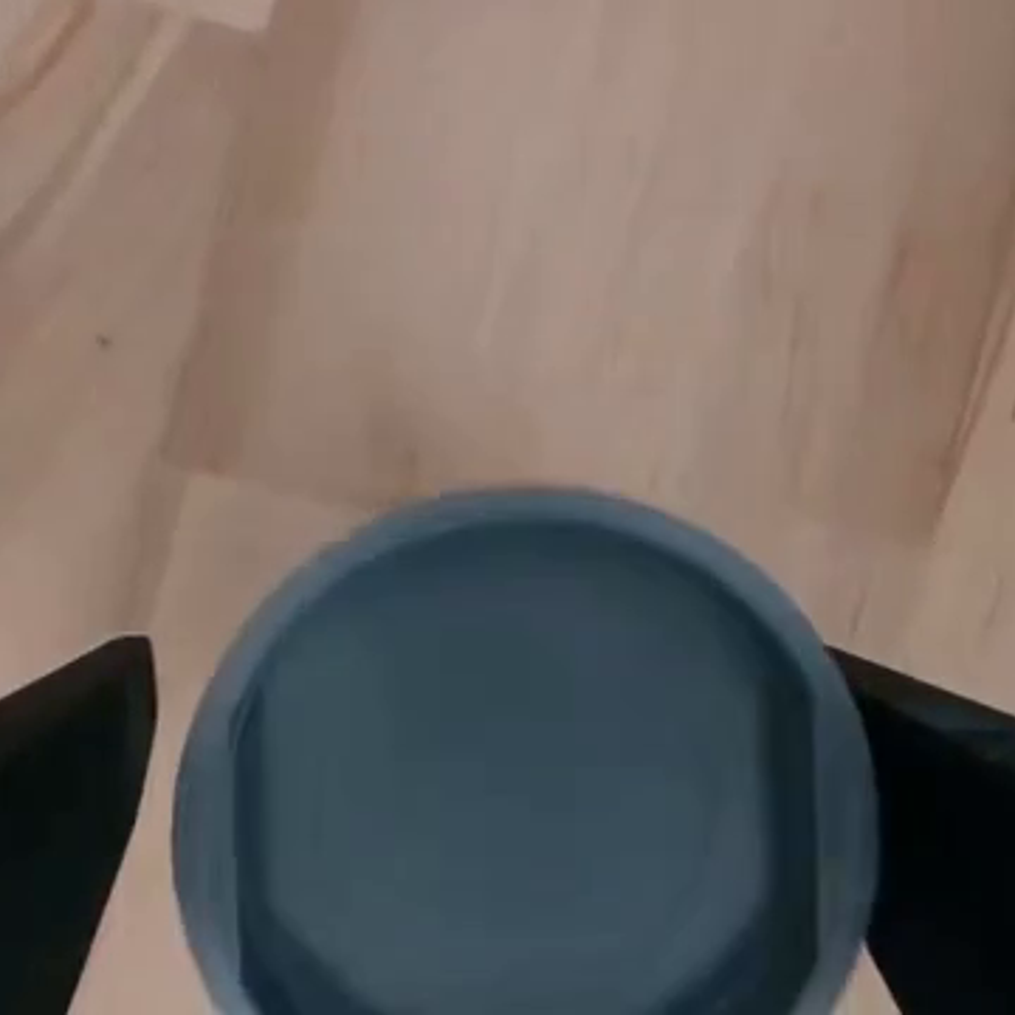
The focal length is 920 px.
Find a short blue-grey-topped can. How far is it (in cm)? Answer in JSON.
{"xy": [528, 799], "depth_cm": 8.9}
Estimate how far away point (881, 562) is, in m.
0.166
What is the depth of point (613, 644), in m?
0.088
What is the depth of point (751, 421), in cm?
16.5
